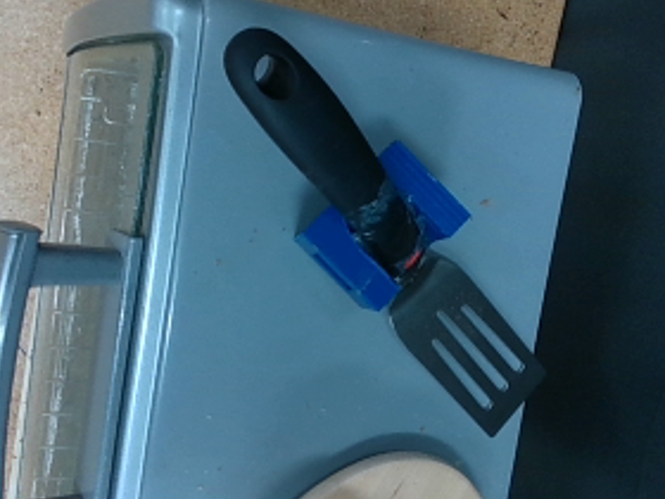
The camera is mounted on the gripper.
Tell me which of point column 575, row 424 and point column 298, row 402 is more distant from the lens.
=> Point column 575, row 424
Point column 298, row 402 to point column 556, row 321, how far? Use metres.
=> 0.305 m
Which would the camera see as farther away: point column 162, row 217 or point column 556, row 321?
=> Point column 556, row 321
camera distance: point column 288, row 96 less than point column 485, row 485?
=> Yes
How far do you reckon point column 485, row 485 is from point column 162, row 217? Use metres.
=> 0.198 m
need distance point column 549, row 412 to point column 575, row 424
Use metres.
=> 0.026 m
Is point column 549, row 412 more distant from the camera than 0.4 m?
=> Yes
